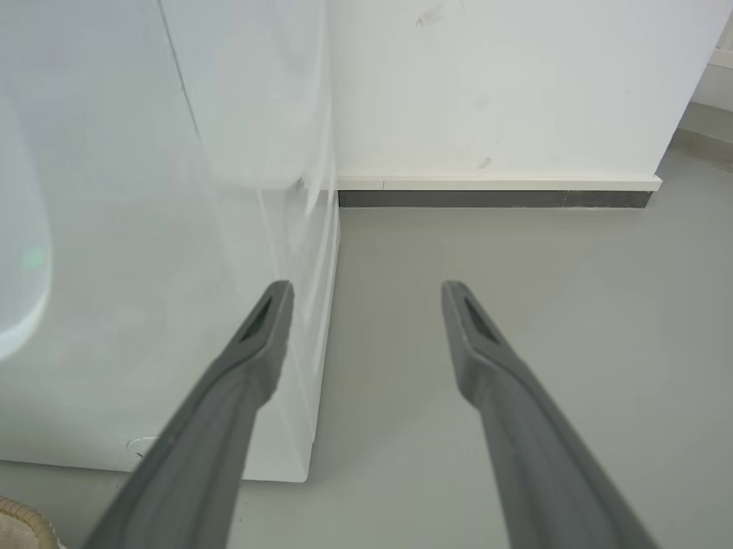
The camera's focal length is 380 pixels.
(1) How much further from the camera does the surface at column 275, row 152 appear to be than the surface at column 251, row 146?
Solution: Something like 52 millimetres.
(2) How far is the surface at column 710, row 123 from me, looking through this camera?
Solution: That's 1044 millimetres.
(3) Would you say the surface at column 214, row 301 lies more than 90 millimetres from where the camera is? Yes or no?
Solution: yes
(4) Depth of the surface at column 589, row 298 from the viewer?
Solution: Roughly 647 millimetres.
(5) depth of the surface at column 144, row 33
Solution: 120 millimetres.
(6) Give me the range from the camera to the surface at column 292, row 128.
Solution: Roughly 322 millimetres.
